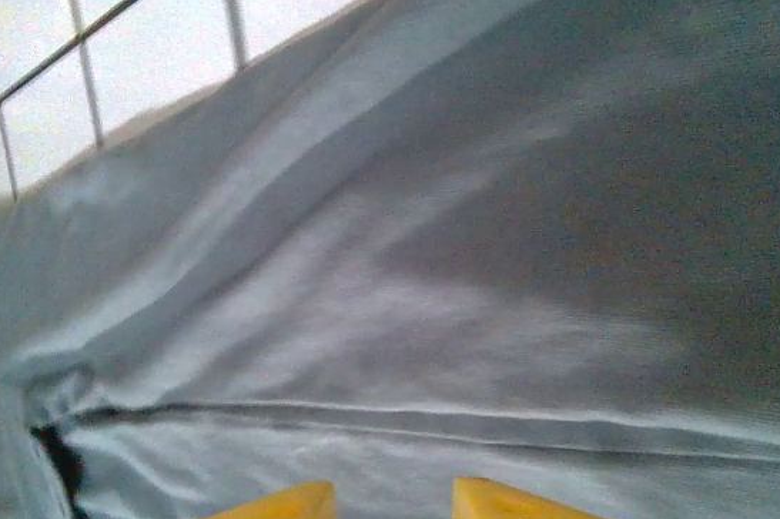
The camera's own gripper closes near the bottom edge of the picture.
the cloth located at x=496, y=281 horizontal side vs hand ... Right
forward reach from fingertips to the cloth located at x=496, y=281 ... 6 centimeters
